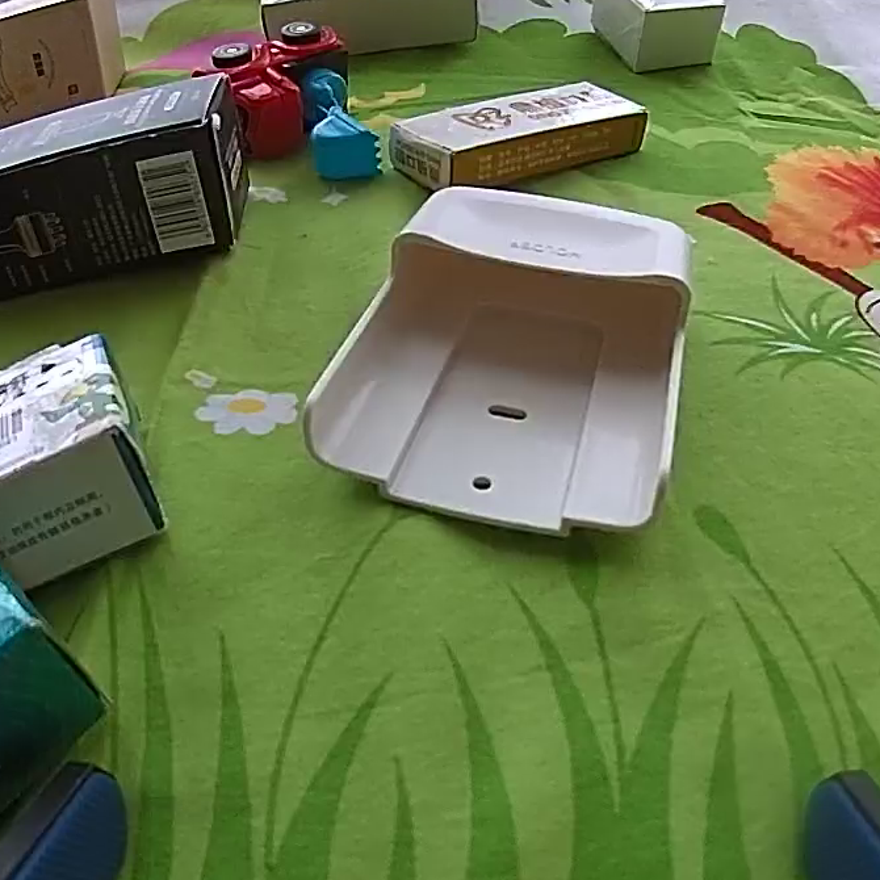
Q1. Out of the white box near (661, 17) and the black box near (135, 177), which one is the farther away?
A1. white box

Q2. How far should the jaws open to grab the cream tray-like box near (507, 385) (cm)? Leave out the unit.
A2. 6.4

